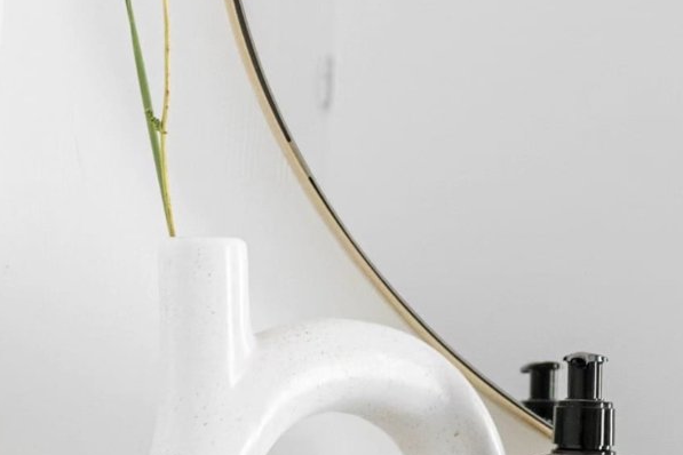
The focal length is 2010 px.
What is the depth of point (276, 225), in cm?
101.7
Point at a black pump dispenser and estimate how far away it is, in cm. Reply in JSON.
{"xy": [584, 409], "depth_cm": 89.9}
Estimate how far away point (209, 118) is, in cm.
102.1
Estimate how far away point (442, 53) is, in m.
1.010
